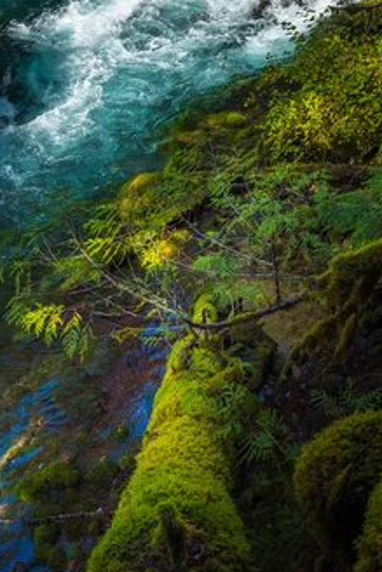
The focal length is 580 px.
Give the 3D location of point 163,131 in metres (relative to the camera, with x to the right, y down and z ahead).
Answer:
(-0.44, -2.46, 9.26)

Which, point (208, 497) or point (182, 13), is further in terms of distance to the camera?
point (182, 13)

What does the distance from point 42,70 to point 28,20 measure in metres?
1.89

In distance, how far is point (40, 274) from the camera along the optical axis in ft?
23.0

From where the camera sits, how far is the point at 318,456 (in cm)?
249

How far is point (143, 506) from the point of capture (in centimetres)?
342

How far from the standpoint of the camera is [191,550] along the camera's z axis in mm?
3033

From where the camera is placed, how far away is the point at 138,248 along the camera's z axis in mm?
4971

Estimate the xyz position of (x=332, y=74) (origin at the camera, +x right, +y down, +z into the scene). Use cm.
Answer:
(162, -242, 658)

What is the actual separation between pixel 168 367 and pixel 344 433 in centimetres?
257

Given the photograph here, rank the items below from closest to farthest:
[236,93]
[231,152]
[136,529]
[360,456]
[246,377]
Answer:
[360,456]
[136,529]
[246,377]
[231,152]
[236,93]

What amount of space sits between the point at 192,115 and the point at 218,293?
5.33 metres

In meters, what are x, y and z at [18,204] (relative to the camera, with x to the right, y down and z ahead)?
(-2.43, -1.15, 8.26)

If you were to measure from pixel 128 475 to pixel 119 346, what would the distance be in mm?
1720

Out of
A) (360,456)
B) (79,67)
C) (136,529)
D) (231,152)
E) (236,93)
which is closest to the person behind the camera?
(360,456)

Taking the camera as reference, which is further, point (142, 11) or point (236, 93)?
point (142, 11)

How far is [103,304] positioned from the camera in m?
6.20

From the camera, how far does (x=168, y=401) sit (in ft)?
14.5

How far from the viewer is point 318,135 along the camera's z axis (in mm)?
6310

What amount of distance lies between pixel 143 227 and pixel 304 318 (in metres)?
1.78

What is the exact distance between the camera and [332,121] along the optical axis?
628 centimetres

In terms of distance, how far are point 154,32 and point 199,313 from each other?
893 cm

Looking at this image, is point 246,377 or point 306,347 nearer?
point 306,347
